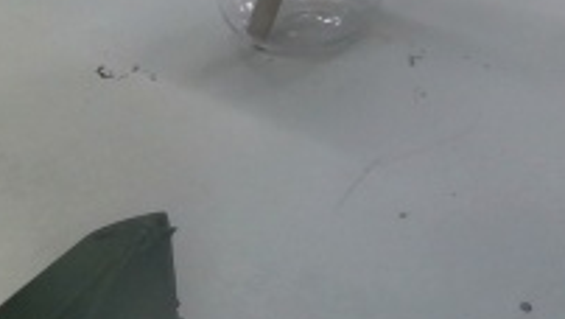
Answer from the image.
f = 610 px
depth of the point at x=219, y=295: 6.6 inches.
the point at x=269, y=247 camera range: 7.0 inches.
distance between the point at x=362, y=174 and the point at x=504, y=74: 3.0 inches.
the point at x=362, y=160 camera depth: 7.9 inches.
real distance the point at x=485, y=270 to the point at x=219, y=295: 2.9 inches.
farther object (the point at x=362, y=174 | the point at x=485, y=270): The point at x=362, y=174.
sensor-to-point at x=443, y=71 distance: 9.1 inches.
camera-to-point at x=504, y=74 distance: 8.8 inches.
